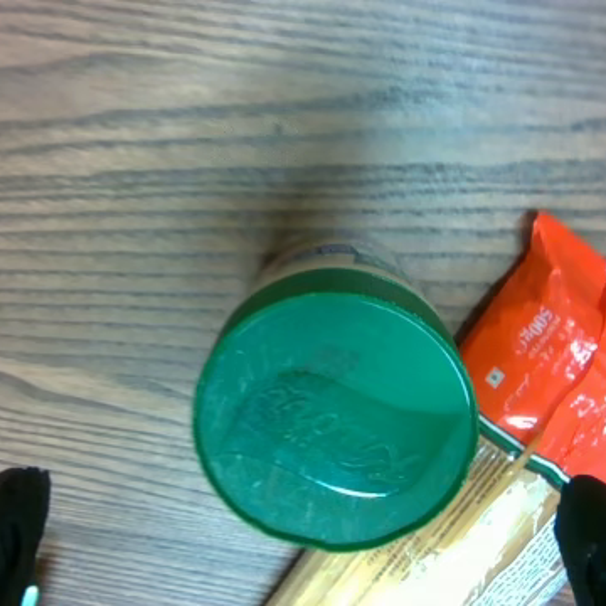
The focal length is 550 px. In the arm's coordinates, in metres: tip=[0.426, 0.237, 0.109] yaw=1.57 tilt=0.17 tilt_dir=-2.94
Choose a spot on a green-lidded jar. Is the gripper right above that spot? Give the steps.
Green-lidded jar: pixel (335, 418)
Spot straight below the gripper: (302, 455)
Error right in the picture ≈ 0.007 m
Error up in the picture ≈ 0.008 m
Picture right, in the arm's axes = (cos(yaw), sin(yaw)) = (cos(1.57), sin(1.57)) = (0.001, 1.000)
Picture up, in the arm's axes = (-sin(yaw), cos(yaw)) = (-1.000, 0.001)
Move = error right × picture right + error up × picture up = 0.007 × (0.001, 1.000) + 0.008 × (-1.000, 0.001) = (-0.008, 0.007) m
Goal = tip + move = (0.426, 0.237) + (-0.008, 0.007) = (0.418, 0.244) m
Distance to move = √((-0.008)² + 0.007²) = 0.011 m
Lined up (within 0.02 m)? 0.011 < 0.02, so yes
